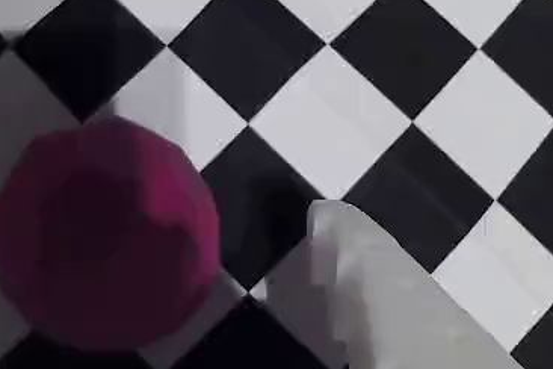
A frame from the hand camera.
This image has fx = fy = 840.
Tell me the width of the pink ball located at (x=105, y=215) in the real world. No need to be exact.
around 3 cm

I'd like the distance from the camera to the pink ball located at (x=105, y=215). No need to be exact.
around 11 cm

